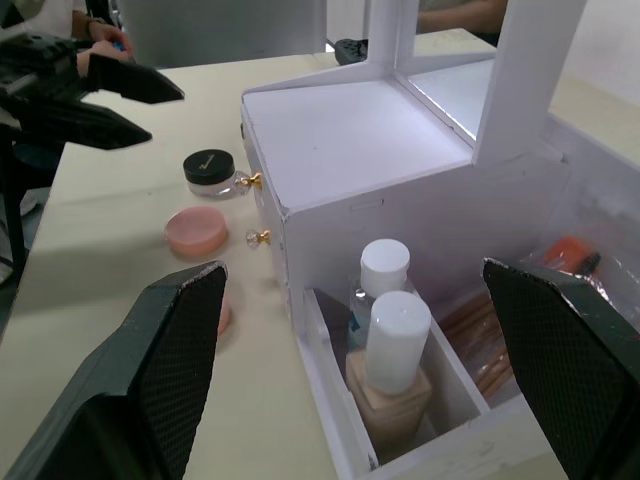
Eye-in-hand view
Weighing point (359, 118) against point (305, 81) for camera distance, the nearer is point (359, 118).
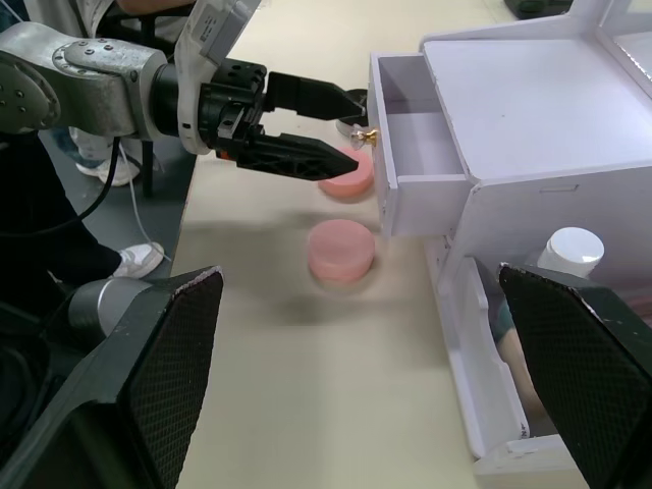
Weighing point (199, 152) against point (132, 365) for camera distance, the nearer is point (132, 365).
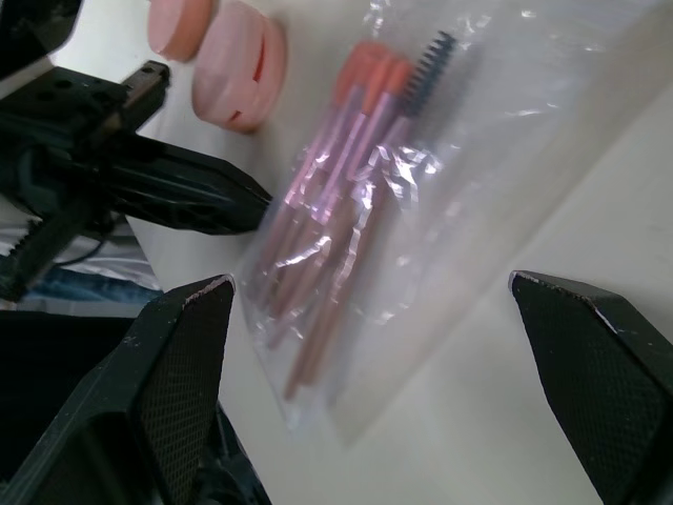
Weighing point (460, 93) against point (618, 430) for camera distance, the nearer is point (618, 430).
